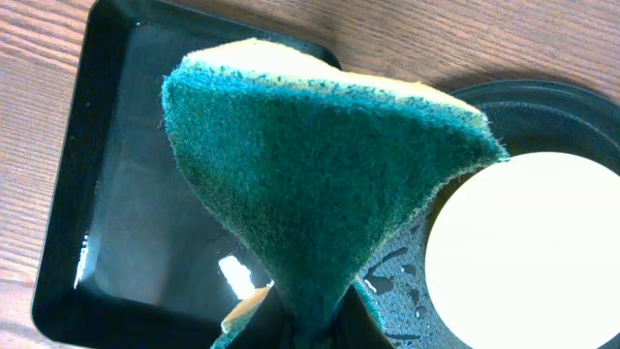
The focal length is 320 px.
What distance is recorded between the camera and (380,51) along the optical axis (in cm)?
27.5

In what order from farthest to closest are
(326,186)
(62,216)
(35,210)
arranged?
(35,210) → (62,216) → (326,186)

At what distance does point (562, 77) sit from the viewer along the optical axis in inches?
11.20

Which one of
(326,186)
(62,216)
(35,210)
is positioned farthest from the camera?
(35,210)

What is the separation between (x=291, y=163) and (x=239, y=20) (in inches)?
9.70

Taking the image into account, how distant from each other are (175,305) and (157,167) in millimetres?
127

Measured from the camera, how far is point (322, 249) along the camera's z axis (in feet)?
0.226

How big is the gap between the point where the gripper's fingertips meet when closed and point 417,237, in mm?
220

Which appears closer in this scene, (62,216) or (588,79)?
(62,216)

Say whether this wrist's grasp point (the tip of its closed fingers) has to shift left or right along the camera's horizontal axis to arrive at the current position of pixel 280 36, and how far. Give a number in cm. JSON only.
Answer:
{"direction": "left", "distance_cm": 2.5}

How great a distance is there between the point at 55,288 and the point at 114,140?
0.130m

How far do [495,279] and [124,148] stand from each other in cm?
35.3

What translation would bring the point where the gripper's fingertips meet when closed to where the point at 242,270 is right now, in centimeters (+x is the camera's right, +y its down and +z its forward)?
(-6.2, 5.3, 19.0)

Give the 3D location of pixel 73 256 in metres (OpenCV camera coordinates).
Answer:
(-0.204, 0.069, 0.265)

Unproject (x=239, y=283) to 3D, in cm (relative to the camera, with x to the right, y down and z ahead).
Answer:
(-6.6, 9.9, 28.6)

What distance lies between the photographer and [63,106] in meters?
0.266

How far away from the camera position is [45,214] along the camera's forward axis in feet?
0.900

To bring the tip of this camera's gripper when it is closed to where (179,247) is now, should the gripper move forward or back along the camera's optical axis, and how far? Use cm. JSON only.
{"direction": "forward", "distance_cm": 18.5}

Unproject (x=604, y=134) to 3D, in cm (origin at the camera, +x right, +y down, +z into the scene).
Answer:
(26.7, -3.7, 28.4)

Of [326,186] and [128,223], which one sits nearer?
[326,186]

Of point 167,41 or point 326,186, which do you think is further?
point 167,41

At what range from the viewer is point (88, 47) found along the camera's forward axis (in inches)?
8.90

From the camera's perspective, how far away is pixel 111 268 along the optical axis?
0.912 feet

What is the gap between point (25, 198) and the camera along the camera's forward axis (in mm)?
272

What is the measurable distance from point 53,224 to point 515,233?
388 millimetres

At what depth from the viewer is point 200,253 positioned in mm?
282

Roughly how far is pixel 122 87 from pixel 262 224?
25.9cm
